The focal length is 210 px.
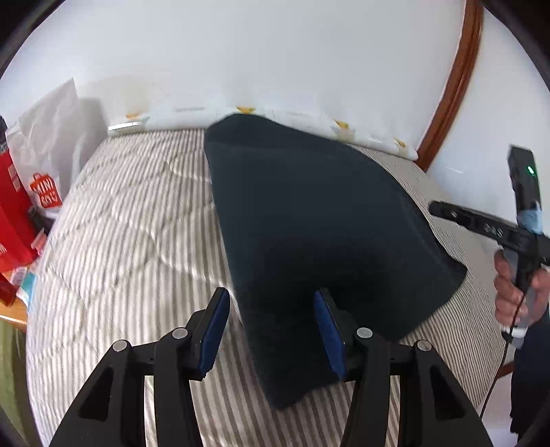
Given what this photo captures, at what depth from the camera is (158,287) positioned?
0.535 feet

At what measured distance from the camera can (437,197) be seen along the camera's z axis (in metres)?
0.408

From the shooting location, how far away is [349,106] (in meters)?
0.466

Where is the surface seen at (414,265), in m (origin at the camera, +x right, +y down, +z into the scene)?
(0.170, 0.034, 0.207)

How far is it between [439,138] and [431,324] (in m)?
0.714

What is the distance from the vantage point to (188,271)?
0.179 meters

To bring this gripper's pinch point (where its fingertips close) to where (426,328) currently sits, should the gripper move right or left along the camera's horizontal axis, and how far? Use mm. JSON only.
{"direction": "right", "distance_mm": 177}

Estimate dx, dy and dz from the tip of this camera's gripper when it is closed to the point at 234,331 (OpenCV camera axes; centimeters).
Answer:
(-2.8, 3.9, 2.2)

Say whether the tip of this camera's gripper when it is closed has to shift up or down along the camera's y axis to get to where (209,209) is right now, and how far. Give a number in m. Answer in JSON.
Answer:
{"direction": "up", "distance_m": 0.065}

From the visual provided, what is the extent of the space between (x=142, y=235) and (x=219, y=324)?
15.3 cm

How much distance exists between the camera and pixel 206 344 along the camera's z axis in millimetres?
73

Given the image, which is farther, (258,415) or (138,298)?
(138,298)

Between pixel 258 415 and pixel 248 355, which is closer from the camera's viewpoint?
pixel 258 415

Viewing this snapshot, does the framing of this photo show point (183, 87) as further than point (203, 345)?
Yes

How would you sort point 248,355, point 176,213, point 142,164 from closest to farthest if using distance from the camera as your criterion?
point 248,355 → point 176,213 → point 142,164

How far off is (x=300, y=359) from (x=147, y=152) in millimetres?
366

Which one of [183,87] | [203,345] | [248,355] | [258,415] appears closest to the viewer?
[203,345]

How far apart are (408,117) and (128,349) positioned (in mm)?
818

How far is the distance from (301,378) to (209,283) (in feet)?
0.357

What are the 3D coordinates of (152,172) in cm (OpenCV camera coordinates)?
(-17.1, -9.3, 26.4)

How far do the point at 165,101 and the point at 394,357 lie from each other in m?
0.522

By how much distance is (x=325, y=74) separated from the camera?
38.9 cm

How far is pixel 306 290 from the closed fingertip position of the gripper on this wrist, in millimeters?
48

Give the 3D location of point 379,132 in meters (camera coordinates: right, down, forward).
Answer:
(0.335, -0.320, 0.534)

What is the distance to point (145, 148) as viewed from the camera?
0.996 ft

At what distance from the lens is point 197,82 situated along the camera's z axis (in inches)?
13.45

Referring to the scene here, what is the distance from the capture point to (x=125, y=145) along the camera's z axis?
30.5 centimetres
